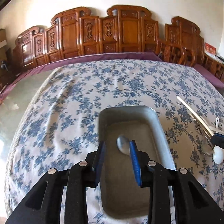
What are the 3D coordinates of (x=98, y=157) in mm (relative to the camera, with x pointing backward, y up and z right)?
(-88, -40, -13)

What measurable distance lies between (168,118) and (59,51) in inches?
53.95

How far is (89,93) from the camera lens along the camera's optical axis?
35.3 cm

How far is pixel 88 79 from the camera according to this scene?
427mm

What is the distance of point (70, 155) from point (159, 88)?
14.50 inches

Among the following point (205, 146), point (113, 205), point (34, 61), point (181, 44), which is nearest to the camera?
point (113, 205)

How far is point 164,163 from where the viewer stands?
0.557ft

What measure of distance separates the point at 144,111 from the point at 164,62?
1.801 feet

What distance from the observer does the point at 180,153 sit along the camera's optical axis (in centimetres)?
19.6

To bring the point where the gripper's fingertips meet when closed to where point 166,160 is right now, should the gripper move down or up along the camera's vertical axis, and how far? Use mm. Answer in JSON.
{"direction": "down", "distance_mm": 47}

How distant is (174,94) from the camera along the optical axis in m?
0.344

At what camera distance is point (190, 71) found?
53.1cm

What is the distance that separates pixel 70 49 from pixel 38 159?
4.148 feet

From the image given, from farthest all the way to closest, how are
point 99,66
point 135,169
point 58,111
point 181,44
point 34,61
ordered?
point 34,61 → point 181,44 → point 99,66 → point 58,111 → point 135,169

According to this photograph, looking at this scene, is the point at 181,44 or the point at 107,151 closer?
the point at 107,151

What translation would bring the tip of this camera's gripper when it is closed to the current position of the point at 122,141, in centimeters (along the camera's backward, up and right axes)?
(-8.3, -1.9, 1.5)

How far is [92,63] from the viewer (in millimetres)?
567

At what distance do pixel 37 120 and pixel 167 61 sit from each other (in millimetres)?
1121

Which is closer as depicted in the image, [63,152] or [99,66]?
[63,152]

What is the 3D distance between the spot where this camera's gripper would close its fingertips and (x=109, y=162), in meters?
0.091

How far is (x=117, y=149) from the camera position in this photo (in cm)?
21.4

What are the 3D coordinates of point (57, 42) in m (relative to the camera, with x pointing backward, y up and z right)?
(-0.982, 0.866, -0.683)

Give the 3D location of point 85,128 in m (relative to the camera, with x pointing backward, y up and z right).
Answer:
(-0.259, -0.041, -0.068)

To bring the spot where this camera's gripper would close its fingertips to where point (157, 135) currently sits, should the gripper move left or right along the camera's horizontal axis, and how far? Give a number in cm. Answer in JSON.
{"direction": "right", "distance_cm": 9.0}

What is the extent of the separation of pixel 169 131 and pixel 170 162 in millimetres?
112

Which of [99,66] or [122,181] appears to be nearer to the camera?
[122,181]

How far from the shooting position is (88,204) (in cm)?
13.7
